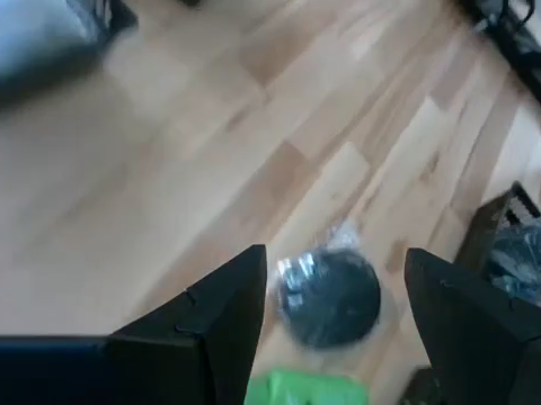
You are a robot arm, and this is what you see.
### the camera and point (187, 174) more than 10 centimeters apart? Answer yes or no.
Yes

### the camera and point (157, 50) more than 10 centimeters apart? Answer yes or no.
Yes

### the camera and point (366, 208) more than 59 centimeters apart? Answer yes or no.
No

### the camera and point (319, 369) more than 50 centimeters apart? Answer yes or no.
No

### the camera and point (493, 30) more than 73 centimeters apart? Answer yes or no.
No

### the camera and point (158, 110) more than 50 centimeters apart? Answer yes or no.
No

